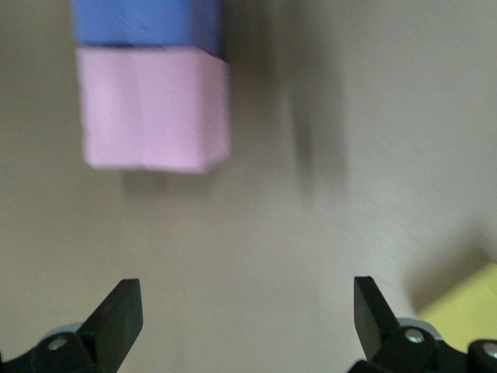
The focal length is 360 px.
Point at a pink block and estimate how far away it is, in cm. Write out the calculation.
Location: (154, 104)
Opposite edges: (153, 49), (153, 169)
Size in pixels = 169 − 49 = 120 px
Actual size ≈ 5.8 cm
Distance = focal length × actual size ÷ size in pixels = 360 × 5.8 ÷ 120 = 17.4 cm
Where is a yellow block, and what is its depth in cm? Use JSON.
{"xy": [489, 307], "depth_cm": 20.5}
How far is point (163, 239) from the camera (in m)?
0.250
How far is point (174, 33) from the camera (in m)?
0.171
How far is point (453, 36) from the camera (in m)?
0.212
